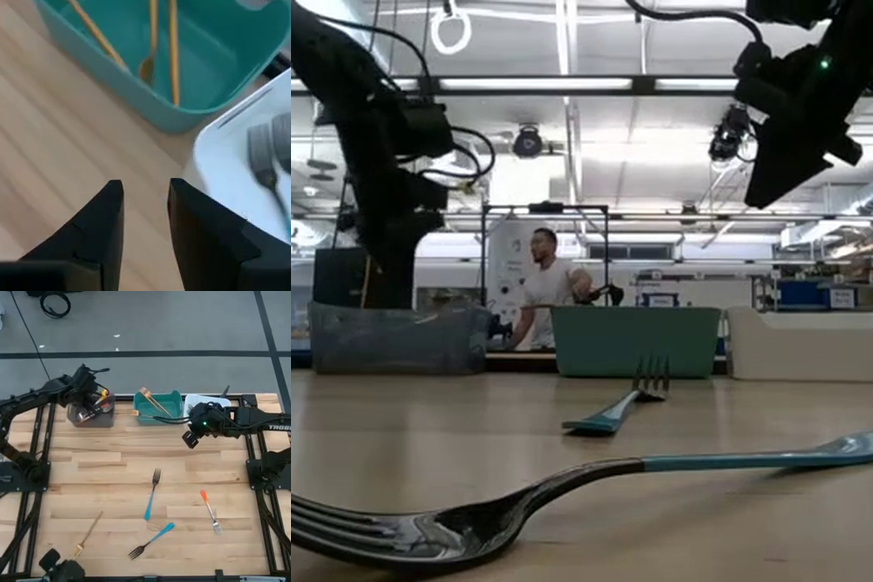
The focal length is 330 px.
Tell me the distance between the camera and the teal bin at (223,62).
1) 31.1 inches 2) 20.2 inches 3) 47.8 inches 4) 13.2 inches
4) 13.2 inches

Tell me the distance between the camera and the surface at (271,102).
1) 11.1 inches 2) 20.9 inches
1) 11.1 inches

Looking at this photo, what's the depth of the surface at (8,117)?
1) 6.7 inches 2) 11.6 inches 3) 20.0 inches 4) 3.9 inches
2) 11.6 inches

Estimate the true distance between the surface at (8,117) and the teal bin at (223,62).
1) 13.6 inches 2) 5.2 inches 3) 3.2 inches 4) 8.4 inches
4) 8.4 inches

